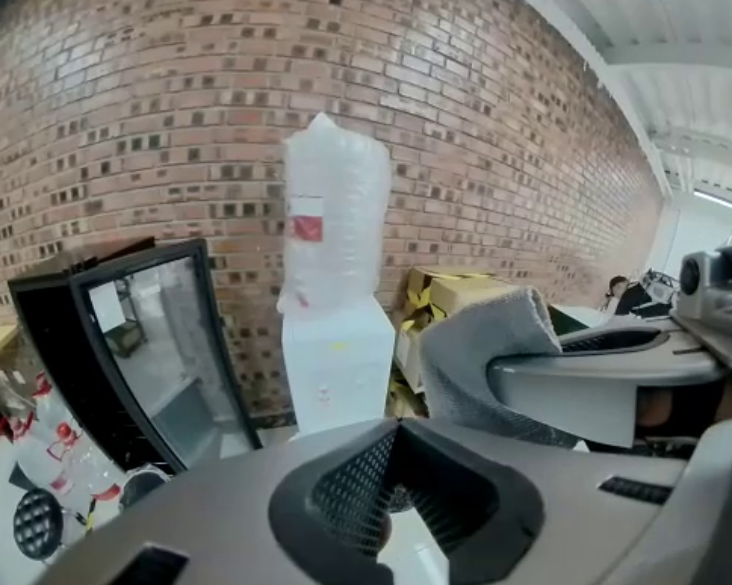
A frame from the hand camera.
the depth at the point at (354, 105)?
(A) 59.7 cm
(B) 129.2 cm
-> A
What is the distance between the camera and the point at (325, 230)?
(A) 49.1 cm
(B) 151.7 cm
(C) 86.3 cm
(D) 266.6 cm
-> A
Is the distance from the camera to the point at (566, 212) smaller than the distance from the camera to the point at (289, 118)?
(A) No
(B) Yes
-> A
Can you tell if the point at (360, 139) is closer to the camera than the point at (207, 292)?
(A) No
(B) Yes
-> B
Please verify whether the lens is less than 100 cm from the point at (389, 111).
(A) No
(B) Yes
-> B
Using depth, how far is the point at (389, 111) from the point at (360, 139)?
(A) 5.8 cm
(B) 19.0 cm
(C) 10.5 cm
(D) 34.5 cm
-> D
